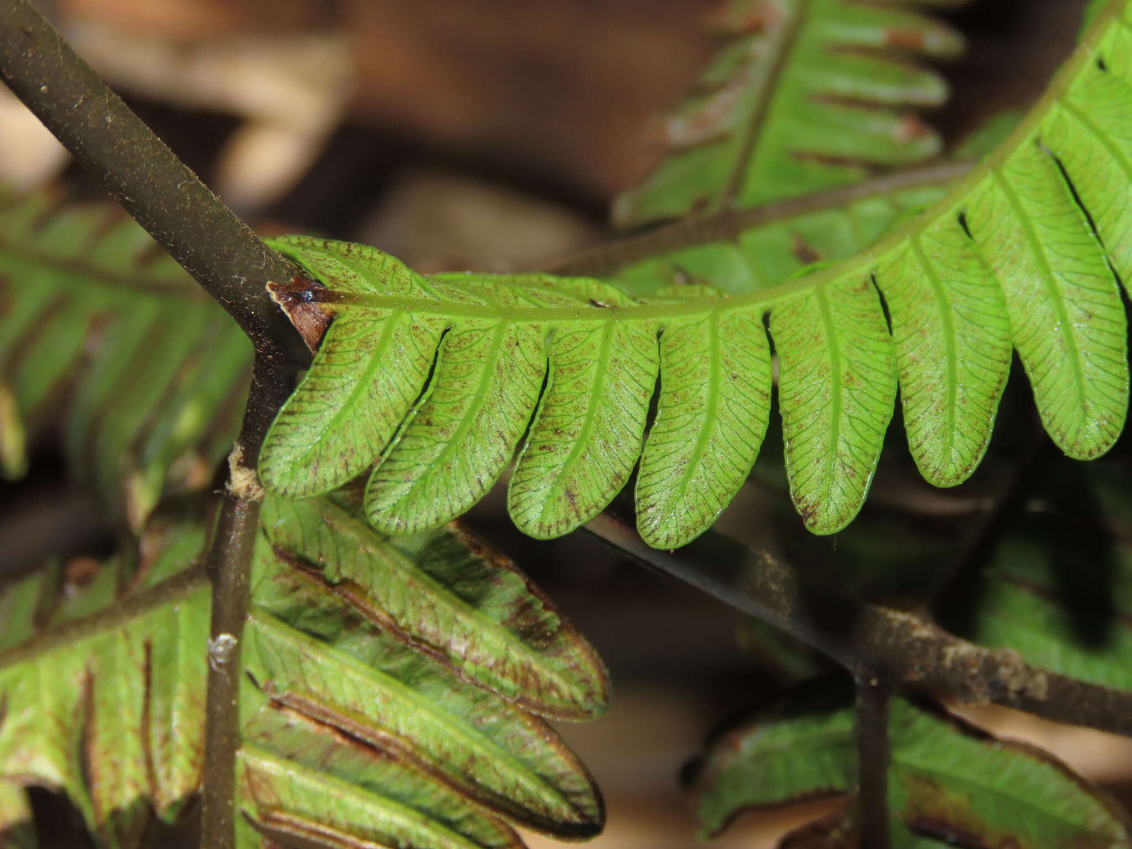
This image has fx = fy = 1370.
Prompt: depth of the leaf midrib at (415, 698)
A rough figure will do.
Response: Roughly 0.07 m

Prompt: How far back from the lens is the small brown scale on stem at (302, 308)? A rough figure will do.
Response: Roughly 0.07 m

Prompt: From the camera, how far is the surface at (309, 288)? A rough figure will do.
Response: Roughly 0.07 m

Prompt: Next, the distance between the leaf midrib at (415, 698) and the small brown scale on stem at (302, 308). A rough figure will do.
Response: Roughly 0.02 m

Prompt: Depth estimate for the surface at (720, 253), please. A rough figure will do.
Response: Roughly 0.10 m

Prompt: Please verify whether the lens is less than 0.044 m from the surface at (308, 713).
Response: No

